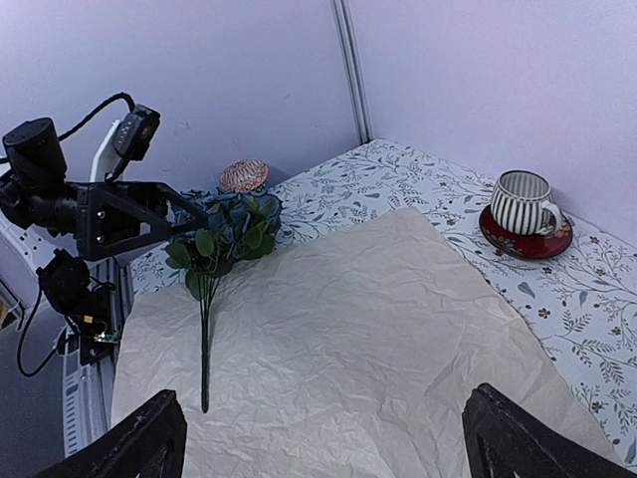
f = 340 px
Operator: Give me the range from the camera to the cream mug at (x=523, y=208). I need it in centimetres. Digits only.
Robot: 42.4
Operator: Left or right of the gripper: the cream mug at (x=523, y=208)?
Robot: right
